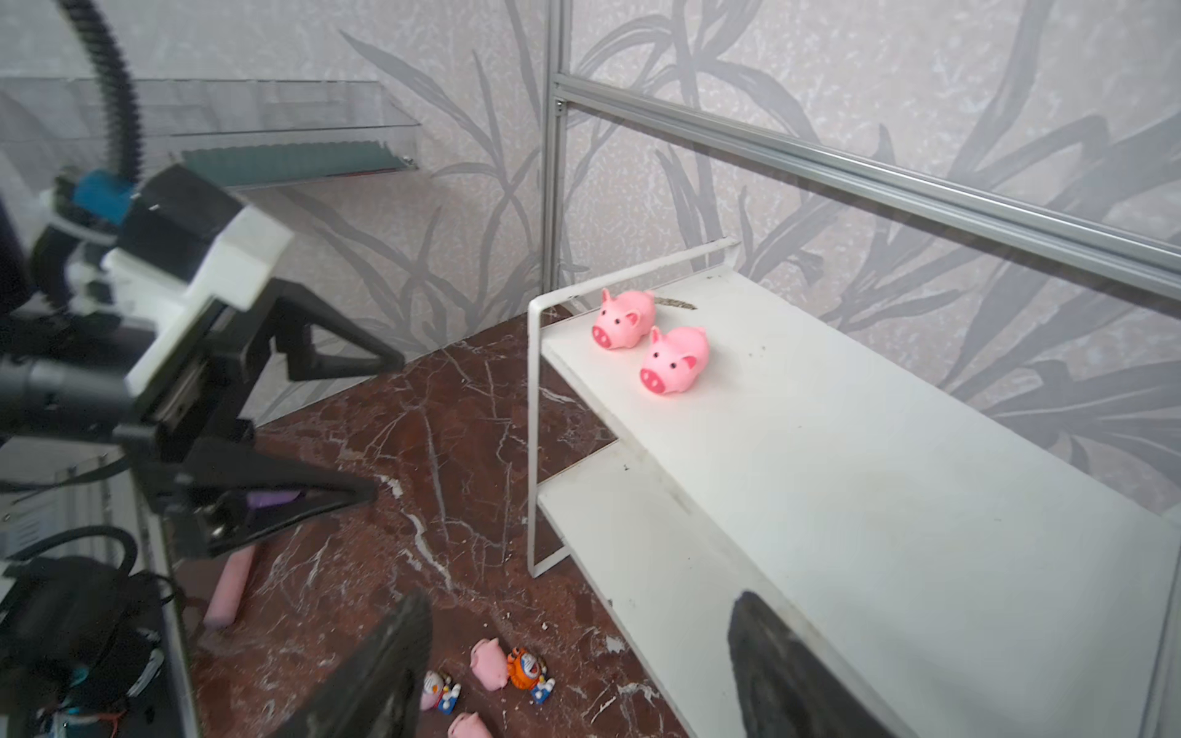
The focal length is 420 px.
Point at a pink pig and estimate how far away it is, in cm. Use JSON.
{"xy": [678, 355], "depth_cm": 23.3}
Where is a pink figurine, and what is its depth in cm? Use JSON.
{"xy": [489, 662], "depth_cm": 41.1}
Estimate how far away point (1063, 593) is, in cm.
17.7
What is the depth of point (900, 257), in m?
0.477
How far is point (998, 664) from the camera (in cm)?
15.5
